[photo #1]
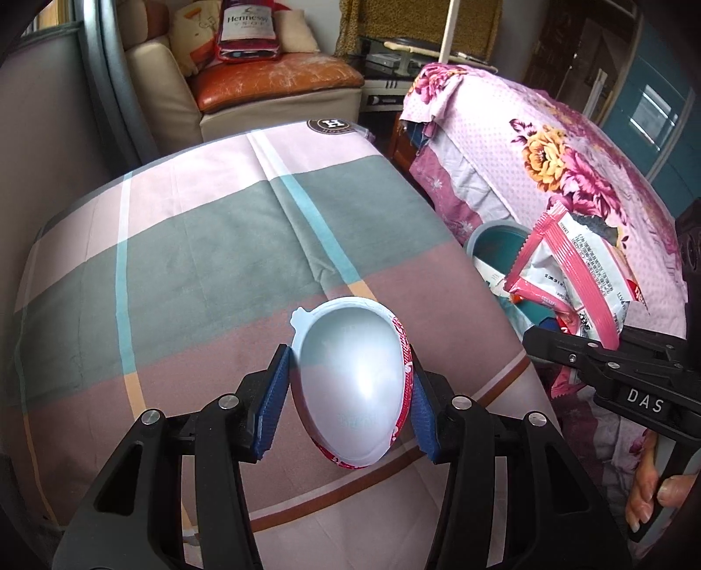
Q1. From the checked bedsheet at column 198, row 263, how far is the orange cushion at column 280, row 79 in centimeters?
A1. It's about 87 cm.

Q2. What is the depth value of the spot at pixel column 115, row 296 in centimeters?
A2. Roughly 19 cm.

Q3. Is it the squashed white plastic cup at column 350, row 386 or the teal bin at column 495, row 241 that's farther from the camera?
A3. I'd go with the teal bin.

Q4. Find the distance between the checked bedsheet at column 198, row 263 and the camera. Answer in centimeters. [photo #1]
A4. Roughly 22 cm from the viewpoint.

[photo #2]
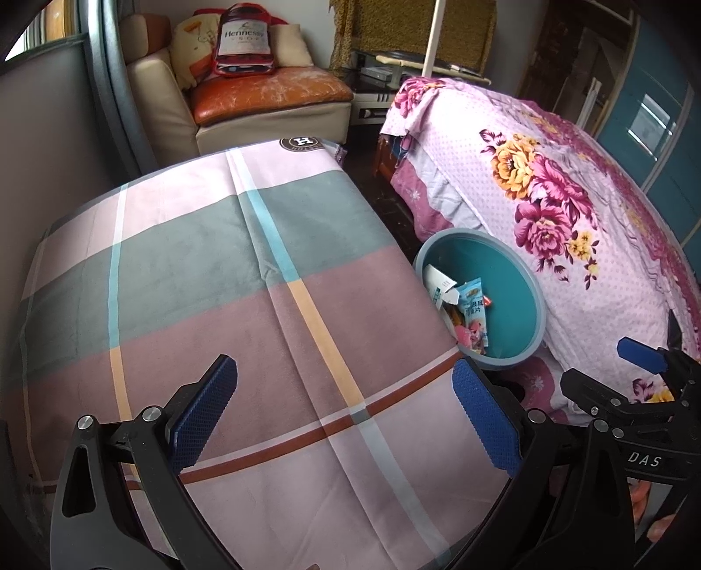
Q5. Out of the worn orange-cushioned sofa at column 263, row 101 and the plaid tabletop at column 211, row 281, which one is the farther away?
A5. The worn orange-cushioned sofa is more distant.

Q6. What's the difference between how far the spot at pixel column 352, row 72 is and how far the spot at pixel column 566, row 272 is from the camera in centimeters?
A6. The gap is 97 cm.

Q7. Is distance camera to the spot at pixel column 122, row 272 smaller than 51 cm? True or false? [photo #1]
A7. true

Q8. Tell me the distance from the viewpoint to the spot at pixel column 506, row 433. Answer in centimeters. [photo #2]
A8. The camera is 6 cm from the spot at pixel column 506, row 433.

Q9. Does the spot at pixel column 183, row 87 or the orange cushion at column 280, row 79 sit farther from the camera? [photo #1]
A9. The orange cushion at column 280, row 79 is more distant.

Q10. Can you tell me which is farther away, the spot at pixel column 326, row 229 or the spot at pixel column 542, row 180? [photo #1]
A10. The spot at pixel column 542, row 180 is the more distant one.

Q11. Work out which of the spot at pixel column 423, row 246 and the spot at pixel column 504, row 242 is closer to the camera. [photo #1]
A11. I'd say the spot at pixel column 423, row 246.

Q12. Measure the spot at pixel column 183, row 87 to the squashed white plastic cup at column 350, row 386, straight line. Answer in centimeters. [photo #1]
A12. They're about 95 cm apart.

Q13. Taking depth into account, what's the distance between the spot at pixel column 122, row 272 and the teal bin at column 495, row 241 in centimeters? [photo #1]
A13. Around 52 cm.

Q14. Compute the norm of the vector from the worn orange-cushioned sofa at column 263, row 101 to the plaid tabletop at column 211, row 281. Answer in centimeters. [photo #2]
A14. About 86 cm apart.

